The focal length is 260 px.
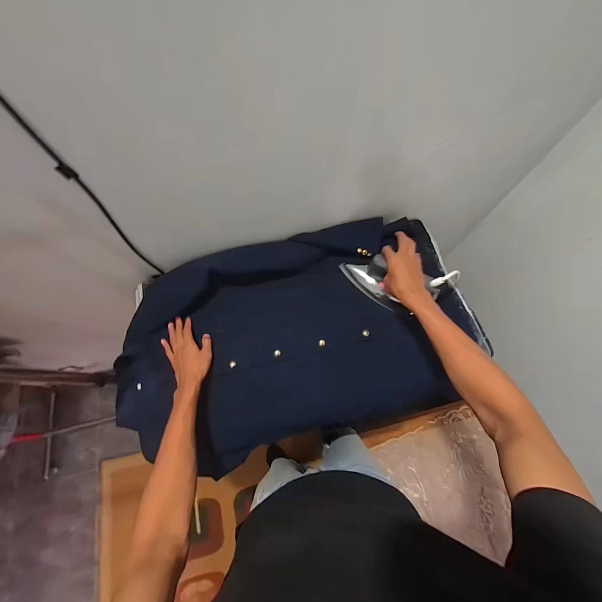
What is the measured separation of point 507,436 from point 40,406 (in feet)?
7.122

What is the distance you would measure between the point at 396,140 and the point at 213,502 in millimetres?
1663

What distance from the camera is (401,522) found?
421mm

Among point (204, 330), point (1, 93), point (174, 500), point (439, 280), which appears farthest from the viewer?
point (204, 330)

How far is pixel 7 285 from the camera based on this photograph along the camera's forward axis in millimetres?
819

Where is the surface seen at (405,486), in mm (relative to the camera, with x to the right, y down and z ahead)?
(357, 629, 889)

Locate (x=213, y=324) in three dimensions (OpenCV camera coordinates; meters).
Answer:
(-0.217, 0.057, 0.645)

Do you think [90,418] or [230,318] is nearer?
[230,318]

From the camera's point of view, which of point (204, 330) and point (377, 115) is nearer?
point (377, 115)

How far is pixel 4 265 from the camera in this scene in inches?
31.14

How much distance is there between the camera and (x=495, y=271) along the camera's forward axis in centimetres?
69.3

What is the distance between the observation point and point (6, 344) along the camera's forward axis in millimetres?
879

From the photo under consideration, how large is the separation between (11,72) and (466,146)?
0.875 meters

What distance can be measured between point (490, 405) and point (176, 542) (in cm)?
45.8

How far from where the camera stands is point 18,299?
2.838 ft

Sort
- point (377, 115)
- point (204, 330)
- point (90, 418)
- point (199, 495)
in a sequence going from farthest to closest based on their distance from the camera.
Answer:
1. point (90, 418)
2. point (199, 495)
3. point (204, 330)
4. point (377, 115)

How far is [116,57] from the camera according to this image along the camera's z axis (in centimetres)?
31.6

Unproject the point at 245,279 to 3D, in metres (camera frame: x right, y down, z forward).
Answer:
(-0.144, -0.056, 0.675)

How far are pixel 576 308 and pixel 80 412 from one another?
2.053 m

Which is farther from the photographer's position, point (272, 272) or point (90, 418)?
point (90, 418)

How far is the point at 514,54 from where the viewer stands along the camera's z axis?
22.72 inches

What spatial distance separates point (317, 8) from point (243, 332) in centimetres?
61.6

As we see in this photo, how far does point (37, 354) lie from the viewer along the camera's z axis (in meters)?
1.009
